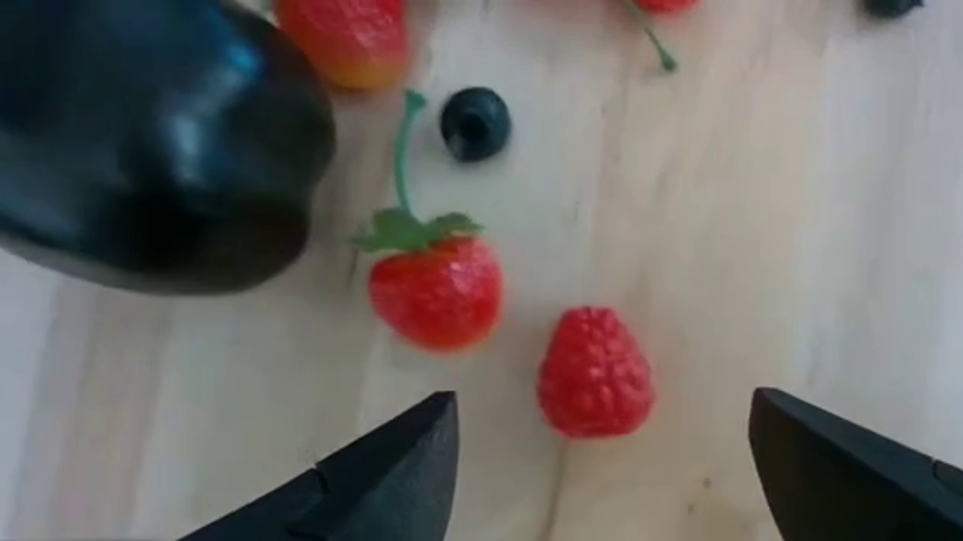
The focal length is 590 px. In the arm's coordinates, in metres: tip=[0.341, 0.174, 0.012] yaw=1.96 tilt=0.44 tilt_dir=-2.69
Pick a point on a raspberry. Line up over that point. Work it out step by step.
Raspberry: at (594, 370)
Going straight down, the gripper lands at: (617, 420)
Error right in the picture ≈ -0.005 m
Error up in the picture ≈ 0.010 m
Picture right, in the arm's axes = (cos(yaw), sin(yaw)) = (cos(1.96), sin(1.96)) = (-0.379, 0.925)
Picture up, in the arm's axes = (-sin(yaw), cos(yaw)) = (-0.925, -0.379)
Move = error right × picture right + error up × picture up = -0.005 × (-0.379, 0.925) + 0.010 × (-0.925, -0.379) = (-0.007, -0.008) m
Goal = tip + move = (0.341, 0.174) + (-0.007, -0.008) = (0.334, 0.166) m
Length of the move = √((-0.007)² + (-0.008)²) = 0.011 m
Lined up already (within 0.02 m)? 0.011 < 0.02, so yes
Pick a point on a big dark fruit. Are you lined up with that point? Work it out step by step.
Big dark fruit: at (152, 134)
Going straight down, the gripper lands at: (617, 420)
Error right in the picture ≈ -0.071 m
Error up in the picture ≈ 0.044 m
Picture right, in the arm's axes = (cos(yaw), sin(yaw)) = (cos(1.96), sin(1.96)) = (-0.379, 0.925)
Picture up, in the arm's axes = (-sin(yaw), cos(yaw)) = (-0.925, -0.379)
Move = error right × picture right + error up × picture up = -0.071 × (-0.379, 0.925) + 0.044 × (-0.925, -0.379) = (-0.014, -0.082) m
Goal = tip + move = (0.341, 0.174) + (-0.014, -0.082) = (0.327, 0.092) m
Length of the move = √((-0.014)² + (-0.082)²) = 0.083 m
Lined up (within 0.02 m)? 0.083 ≥ 0.02, so no
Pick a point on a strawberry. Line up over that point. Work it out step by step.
Strawberry: at (435, 286)
Going straight down, the gripper lands at: (617, 420)
Error right in the picture ≈ -0.036 m
Error up in the picture ≈ 0.026 m
Picture right, in the arm's axes = (cos(yaw), sin(yaw)) = (cos(1.96), sin(1.96)) = (-0.379, 0.925)
Picture up, in the arm's axes = (-sin(yaw), cos(yaw)) = (-0.925, -0.379)
Move = error right × picture right + error up × picture up = -0.036 × (-0.379, 0.925) + 0.026 × (-0.925, -0.379) = (-0.010, -0.043) m
Goal = tip + move = (0.341, 0.174) + (-0.010, -0.043) = (0.331, 0.131) m
Length of the move = √((-0.010)² + (-0.043)²) = 0.044 m
Lined up already (within 0.02 m)? 0.044 ≥ 0.02, so no
